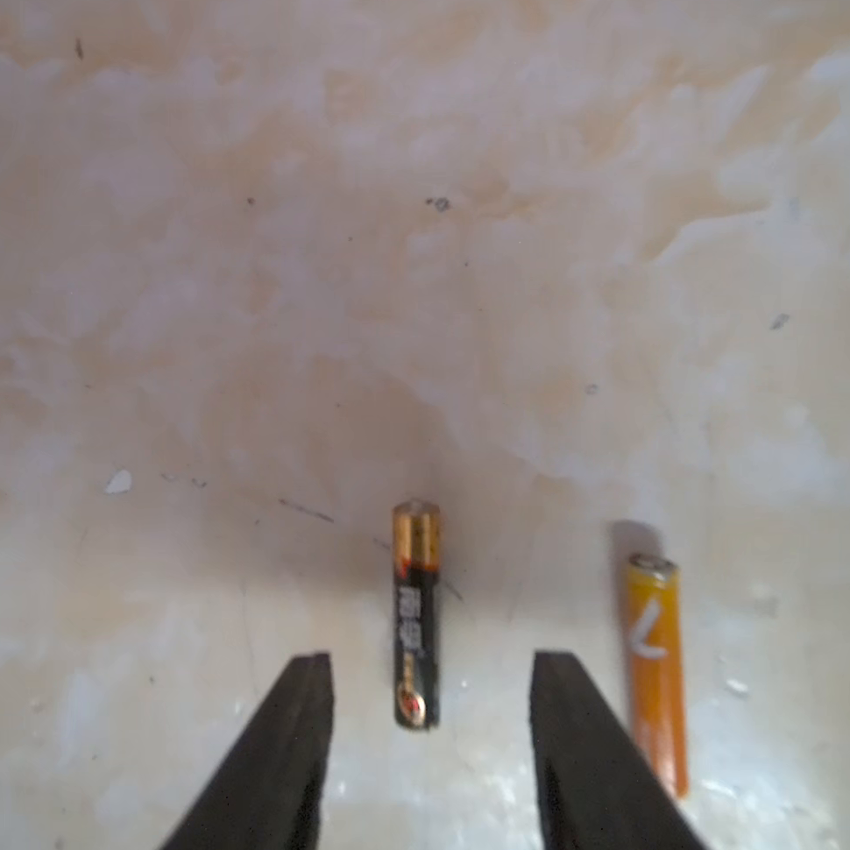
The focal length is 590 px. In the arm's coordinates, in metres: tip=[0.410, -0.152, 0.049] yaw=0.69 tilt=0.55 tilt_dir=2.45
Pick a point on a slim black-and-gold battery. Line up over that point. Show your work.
Slim black-and-gold battery: pixel (414, 539)
Going straight down, the gripper lands at: (444, 615)
Gap right in the picture ≈ -0.006 m
Gap up in the picture ≈ 0.015 m
Picture right, in the arm's axes = (cos(yaw), sin(yaw)) = (cos(0.69), sin(0.69)) = (0.771, 0.637)
Picture up, in the arm's axes = (-sin(yaw), cos(yaw)) = (-0.637, 0.771)
Move = gap right * picture right + gap up * picture up = -0.006 * (0.771, 0.637) + 0.015 * (-0.637, 0.771) = (-0.014, 0.008) m
Goal = tip + move = (0.410, -0.152) + (-0.014, 0.008) = (0.396, -0.144) m
Distance to move = sqrt((-0.014)^2 + 0.008^2) = 0.016 m
Already lined up (within 0.02 m)? 0.016 < 0.02, so yes
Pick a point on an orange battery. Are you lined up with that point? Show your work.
Orange battery: pixel (655, 575)
Going straight down, the gripper lands at: (444, 615)
Gap right in the picture ≈ 0.043 m
Gap up in the picture ≈ 0.010 m
Picture right, in the arm's axes = (cos(yaw), sin(yaw)) = (cos(0.69), sin(0.69)) = (0.771, 0.637)
Picture up, in the arm's axes = (-sin(yaw), cos(yaw)) = (-0.637, 0.771)
Move = gap right * picture right + gap up * picture up = 0.043 * (0.771, 0.637) + 0.010 * (-0.637, 0.771) = (0.027, 0.035) m
Goal = tip + move = (0.410, -0.152) + (0.027, 0.035) = (0.437, -0.117) m
Distance to move = sqrt(0.027^2 + 0.035^2) = 0.044 m
Lined up (within 0.02 m)? 0.044 >= 0.02, so no
